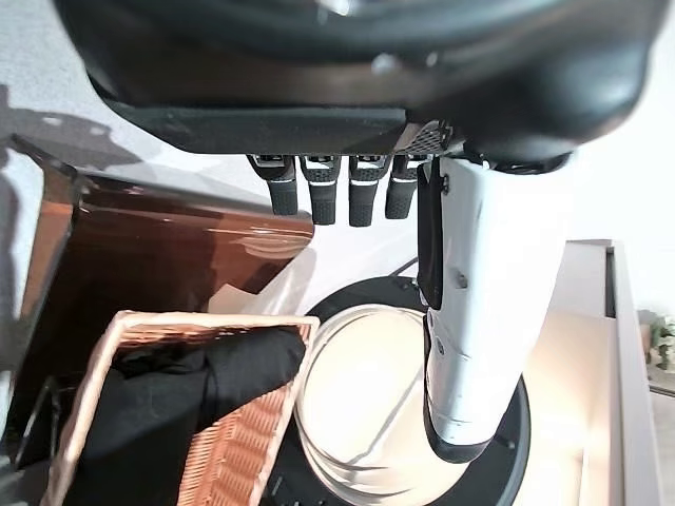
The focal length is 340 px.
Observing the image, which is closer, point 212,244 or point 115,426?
point 115,426

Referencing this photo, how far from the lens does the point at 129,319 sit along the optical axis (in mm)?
252

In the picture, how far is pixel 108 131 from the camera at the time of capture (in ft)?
1.844

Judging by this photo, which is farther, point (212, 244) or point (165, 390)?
point (212, 244)

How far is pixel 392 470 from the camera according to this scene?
1.449ft

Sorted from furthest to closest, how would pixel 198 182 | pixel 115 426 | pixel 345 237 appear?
pixel 345 237 → pixel 198 182 → pixel 115 426

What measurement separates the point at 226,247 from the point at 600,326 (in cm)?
99.7

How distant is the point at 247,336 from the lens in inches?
14.96

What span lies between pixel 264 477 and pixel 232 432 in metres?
0.074

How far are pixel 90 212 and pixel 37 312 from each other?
0.564 ft

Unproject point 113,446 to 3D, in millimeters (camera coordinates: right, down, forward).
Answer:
(-178, 146, 257)

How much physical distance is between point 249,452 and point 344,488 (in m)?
0.142

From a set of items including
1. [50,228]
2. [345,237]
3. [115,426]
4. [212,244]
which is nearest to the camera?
[115,426]

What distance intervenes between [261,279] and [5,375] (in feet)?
1.375

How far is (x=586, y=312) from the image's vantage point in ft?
3.180

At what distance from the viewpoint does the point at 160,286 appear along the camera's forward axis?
1.303 feet

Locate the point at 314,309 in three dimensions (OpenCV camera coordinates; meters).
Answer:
(-0.067, 0.117, 0.699)

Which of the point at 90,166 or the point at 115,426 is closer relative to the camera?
the point at 115,426

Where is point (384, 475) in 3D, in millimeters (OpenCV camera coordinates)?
(49, 292, 446)

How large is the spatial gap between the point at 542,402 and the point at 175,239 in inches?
42.19

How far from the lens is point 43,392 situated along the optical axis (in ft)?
1.082

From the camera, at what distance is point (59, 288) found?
31.6 centimetres

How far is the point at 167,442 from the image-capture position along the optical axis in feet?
0.935
